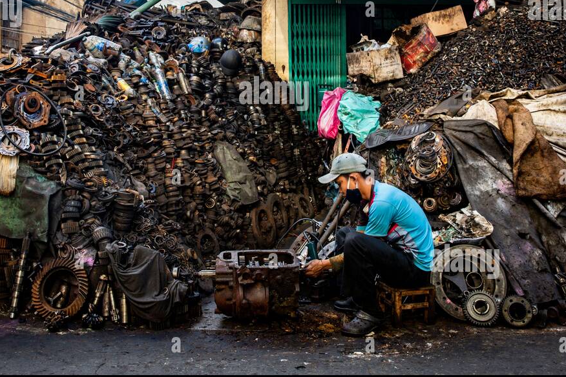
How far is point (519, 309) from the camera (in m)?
4.656
